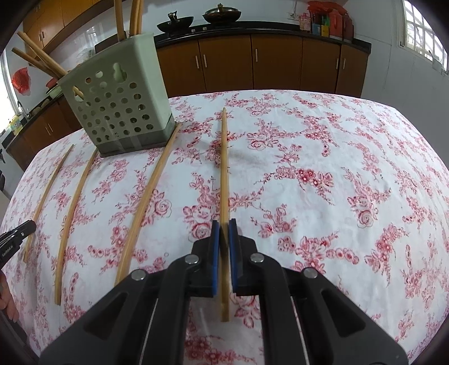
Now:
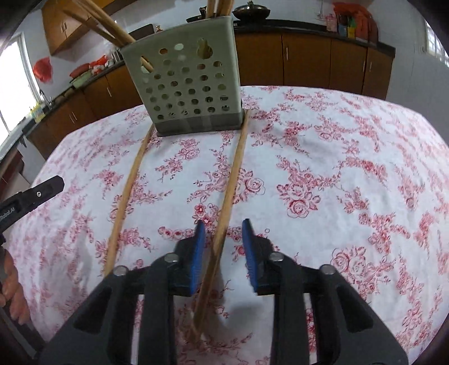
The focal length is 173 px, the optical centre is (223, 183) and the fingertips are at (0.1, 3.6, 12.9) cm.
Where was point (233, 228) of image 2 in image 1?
[139, 250]
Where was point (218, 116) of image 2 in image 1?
[145, 135]
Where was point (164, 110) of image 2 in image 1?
[100, 133]
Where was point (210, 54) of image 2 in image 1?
[125, 77]
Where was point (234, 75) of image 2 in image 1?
[151, 94]
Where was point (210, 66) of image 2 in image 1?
[127, 89]
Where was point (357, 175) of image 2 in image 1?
[287, 189]
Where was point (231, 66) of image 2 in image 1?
[145, 86]
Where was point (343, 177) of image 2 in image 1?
[266, 193]
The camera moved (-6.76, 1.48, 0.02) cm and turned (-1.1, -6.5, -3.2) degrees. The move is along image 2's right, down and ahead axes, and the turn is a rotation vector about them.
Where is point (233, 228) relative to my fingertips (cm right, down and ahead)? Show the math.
Same point in image 1: (139, 250)
Lens distortion: too large to triangulate
Depth ≈ 13.3 cm
Right of the camera = (x - centre x) · depth / focal length = (233 - 223) · 13.3 / 173 = 0.8 cm
Down from the camera = (y - centre y) · depth / focal length = (228 - 183) · 13.3 / 173 = 3.5 cm
From the fingertips = (right, down, depth) - fingertips = (0.8, 3.5, 13.3) - (0.1, 3.6, 12.9) = (0.7, -0.1, 0.4) cm
Between the fingers? yes
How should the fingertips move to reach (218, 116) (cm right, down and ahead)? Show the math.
Same point in image 1: (145, 135)
Lens distortion: too large to triangulate
Depth ≈ 20.8 cm
Right of the camera ≈ -0.7 cm
Down from the camera ≈ -8.5 cm
From the fingertips = (right, down, depth) - fingertips = (-0.7, -8.5, 20.8) - (0.1, 3.6, 12.9) = (-0.8, -12.1, 7.9) cm
Between the fingers? no
